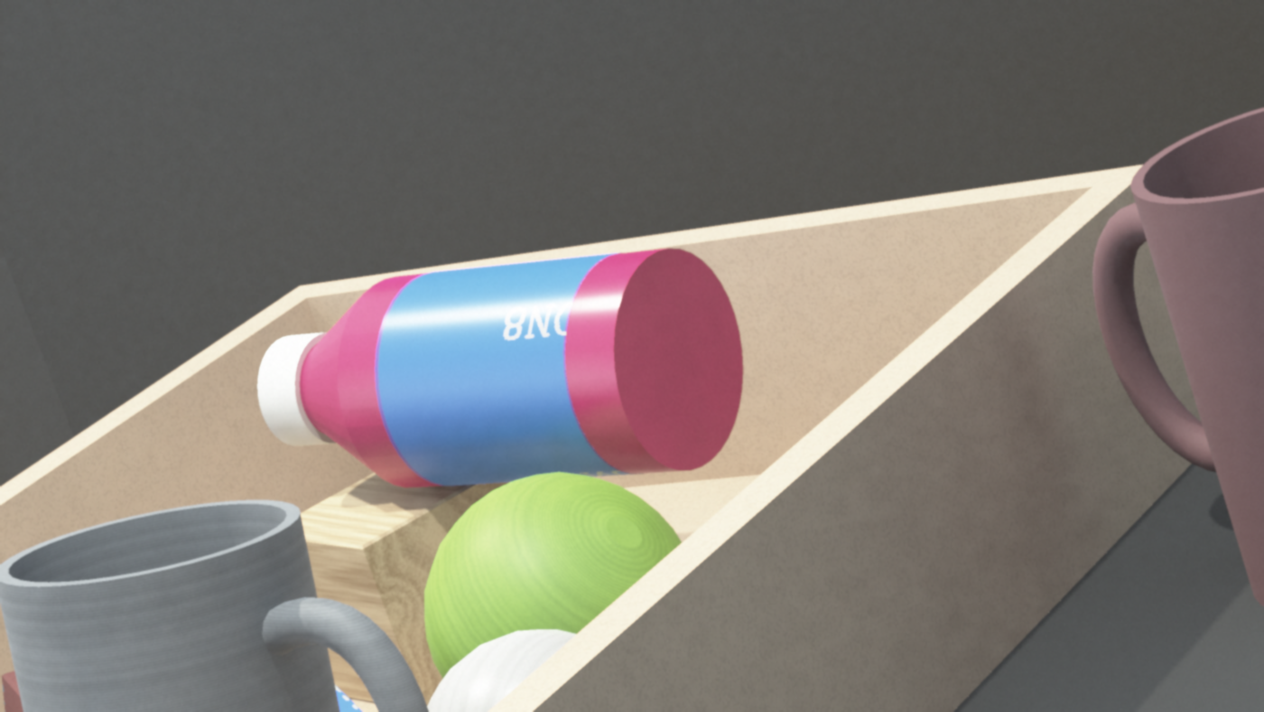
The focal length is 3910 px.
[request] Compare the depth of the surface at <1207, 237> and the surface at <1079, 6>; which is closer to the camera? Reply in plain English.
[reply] In this photo, of the surface at <1207, 237> and the surface at <1079, 6>, the one closer to the camera is the surface at <1207, 237>.
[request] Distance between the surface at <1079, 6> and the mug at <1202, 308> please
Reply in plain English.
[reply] The actual distance between the surface at <1079, 6> and the mug at <1202, 308> is close to 0.51m.
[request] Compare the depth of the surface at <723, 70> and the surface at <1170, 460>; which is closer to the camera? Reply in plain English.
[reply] Between the surface at <1170, 460> and the surface at <723, 70>, the nearer to the camera turns out to be the surface at <1170, 460>.
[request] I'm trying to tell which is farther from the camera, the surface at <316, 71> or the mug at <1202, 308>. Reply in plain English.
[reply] Ranking the surface at <316, 71> and the mug at <1202, 308> by depth, the farther comes out as the surface at <316, 71>.
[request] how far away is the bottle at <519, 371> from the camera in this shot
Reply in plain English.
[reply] The bottle at <519, 371> lies at roughly 0.98m from the camera.
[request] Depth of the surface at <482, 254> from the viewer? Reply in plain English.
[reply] The distance between the camera and the surface at <482, 254> comes out to 1.56m.
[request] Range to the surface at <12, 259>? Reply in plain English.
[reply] The surface at <12, 259> lies at roughly 1.68m from the camera.
